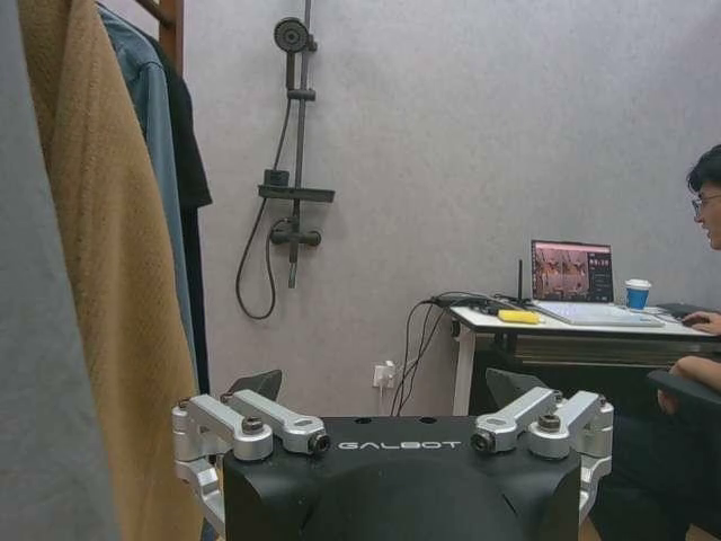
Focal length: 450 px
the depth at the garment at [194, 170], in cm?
58.9cm
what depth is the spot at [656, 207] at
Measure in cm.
187.0cm
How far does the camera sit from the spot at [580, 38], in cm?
174.9cm
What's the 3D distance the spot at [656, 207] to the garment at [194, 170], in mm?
1953mm
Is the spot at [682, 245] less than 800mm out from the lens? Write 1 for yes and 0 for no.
0
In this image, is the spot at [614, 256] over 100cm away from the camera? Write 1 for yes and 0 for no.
1
